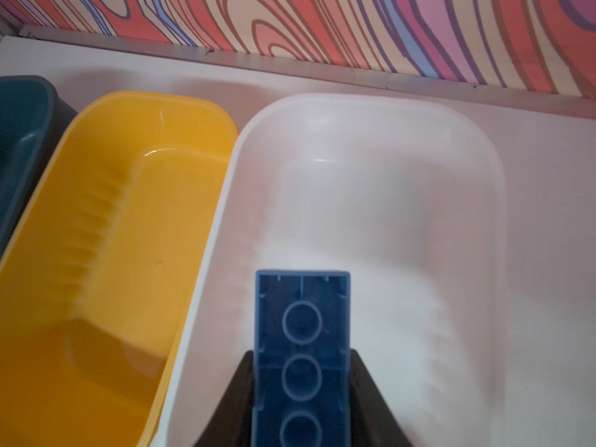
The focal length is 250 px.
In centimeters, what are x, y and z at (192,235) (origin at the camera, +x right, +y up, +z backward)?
(-9.9, -1.0, -23.3)

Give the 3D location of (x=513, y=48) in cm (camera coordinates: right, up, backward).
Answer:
(18.2, 13.9, -21.4)

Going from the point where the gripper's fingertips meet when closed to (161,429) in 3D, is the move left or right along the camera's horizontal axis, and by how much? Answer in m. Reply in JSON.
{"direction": "left", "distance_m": 0.071}

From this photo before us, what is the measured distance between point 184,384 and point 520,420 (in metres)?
0.213

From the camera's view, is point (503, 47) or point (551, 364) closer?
point (551, 364)

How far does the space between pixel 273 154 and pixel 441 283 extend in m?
0.157

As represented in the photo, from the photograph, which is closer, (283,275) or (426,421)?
(283,275)

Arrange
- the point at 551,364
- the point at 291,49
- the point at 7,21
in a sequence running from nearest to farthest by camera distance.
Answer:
the point at 551,364
the point at 291,49
the point at 7,21

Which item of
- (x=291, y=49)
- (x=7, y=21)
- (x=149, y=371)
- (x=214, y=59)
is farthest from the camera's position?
(x=7, y=21)

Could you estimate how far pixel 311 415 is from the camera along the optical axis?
7.6cm

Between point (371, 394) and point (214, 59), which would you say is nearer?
point (371, 394)

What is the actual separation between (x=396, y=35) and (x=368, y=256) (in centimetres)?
19.6

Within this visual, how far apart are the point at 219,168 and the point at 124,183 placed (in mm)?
103

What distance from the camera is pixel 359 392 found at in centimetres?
7.2

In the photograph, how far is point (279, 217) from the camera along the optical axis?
21.6cm

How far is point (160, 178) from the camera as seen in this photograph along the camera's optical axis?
254 mm

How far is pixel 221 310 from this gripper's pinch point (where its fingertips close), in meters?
0.090

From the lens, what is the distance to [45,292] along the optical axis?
210 millimetres

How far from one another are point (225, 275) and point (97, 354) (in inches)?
6.25

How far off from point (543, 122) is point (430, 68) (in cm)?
10.6

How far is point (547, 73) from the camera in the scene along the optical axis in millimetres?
222

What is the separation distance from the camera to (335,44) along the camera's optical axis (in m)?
0.262

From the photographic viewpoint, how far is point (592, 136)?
20.1 cm

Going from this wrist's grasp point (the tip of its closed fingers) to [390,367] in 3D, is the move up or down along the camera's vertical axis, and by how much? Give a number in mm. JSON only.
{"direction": "down", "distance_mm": 46}

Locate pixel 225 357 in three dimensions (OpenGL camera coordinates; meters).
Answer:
(-0.053, -0.090, -0.180)

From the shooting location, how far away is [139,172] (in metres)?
0.259

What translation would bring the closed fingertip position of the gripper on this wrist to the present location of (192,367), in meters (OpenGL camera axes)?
(-0.061, -0.030, -0.055)
